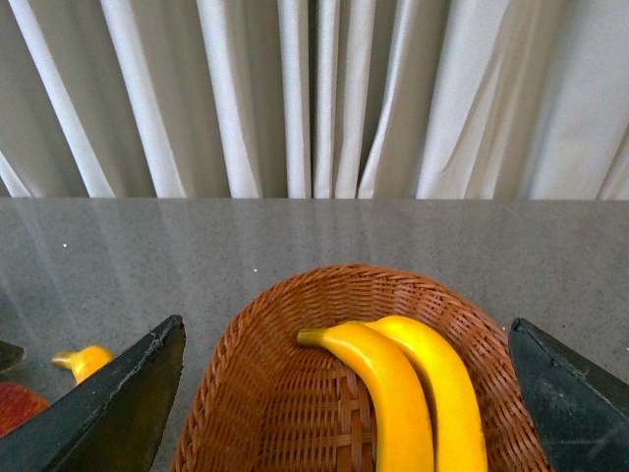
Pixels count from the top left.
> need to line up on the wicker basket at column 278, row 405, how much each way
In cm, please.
Go 3.8 centimeters left and 21.1 centimeters down.
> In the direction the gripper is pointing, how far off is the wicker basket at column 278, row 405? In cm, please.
About 13.6 centimeters.
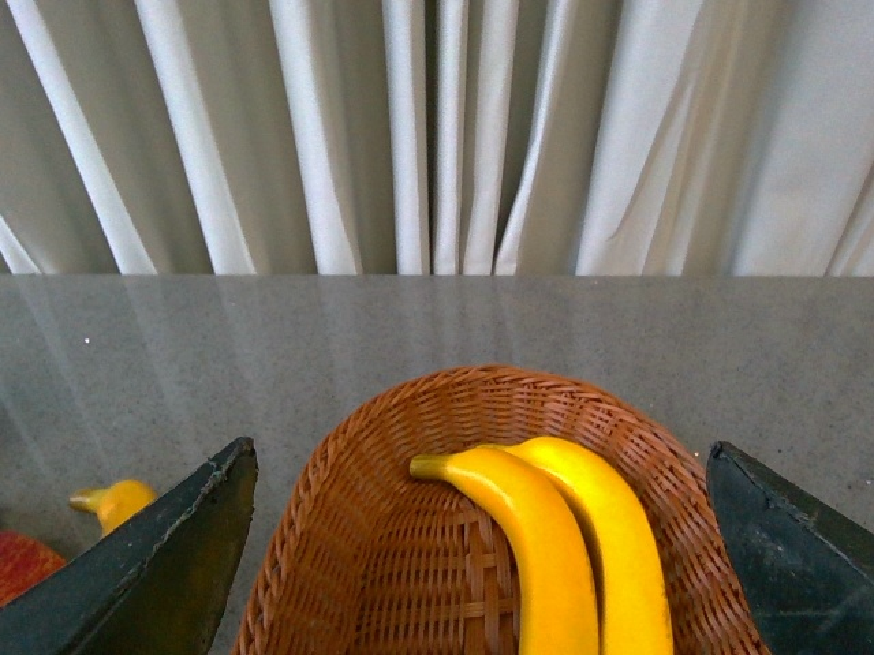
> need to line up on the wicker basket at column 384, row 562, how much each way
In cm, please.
Go 4.0 centimeters left and 21.2 centimeters down.
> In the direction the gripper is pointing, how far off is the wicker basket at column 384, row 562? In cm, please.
About 13.7 centimeters.
